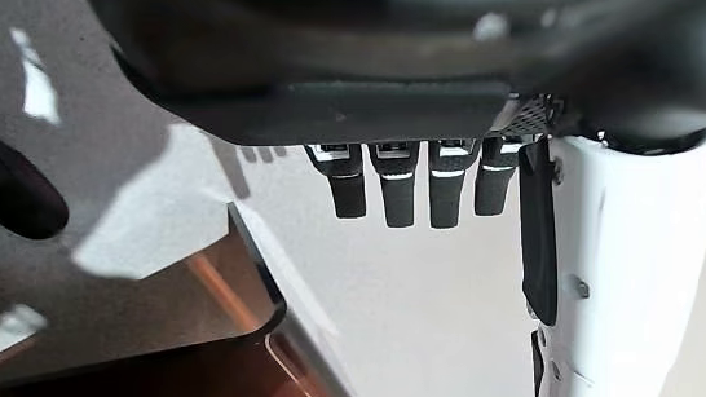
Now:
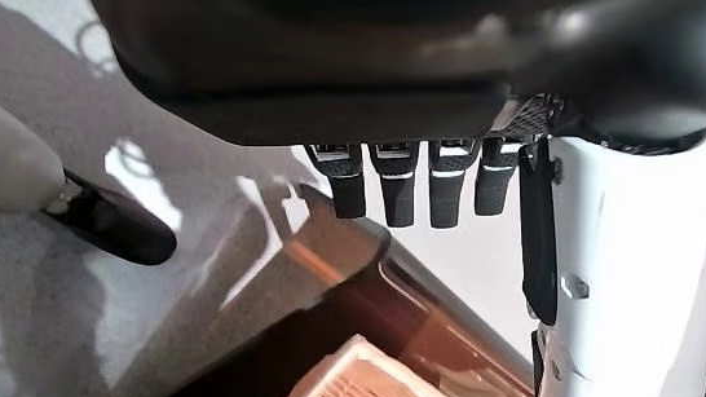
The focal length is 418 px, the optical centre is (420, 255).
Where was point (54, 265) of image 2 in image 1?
out of view
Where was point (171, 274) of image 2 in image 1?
[48, 253]
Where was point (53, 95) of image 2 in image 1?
out of view
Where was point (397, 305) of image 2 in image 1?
[271, 374]
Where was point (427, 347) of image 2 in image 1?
out of view
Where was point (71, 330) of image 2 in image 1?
out of view
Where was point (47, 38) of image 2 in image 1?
out of view
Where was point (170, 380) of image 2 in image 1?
[2, 364]
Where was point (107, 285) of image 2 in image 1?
out of view
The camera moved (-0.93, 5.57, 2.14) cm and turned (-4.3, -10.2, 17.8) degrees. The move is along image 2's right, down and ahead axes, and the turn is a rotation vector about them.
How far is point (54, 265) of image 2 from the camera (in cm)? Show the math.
Same point in image 1: out of view, so can't triangulate
Estimated depth ≈ 51.1 cm
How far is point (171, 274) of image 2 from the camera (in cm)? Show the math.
Same point in image 1: (48, 253)
Lens distortion: small
Corrected for the turn = (48, 253) rotated by (4.3, 10.2, -17.8) degrees = (175, 313)
Shift in y = 313 − 274 = 39 px
Pixels from centre = 313 − 255 = 58 px
Depth = (focal length × move down − pixels from centre × move ahead) ÷ shift = (418 × 5.57 − 58 × 2.14) ÷ 39 = (2328.26 − 124.12) ÷ 39 = 2204.14 ÷ 39 = 56.5 cm
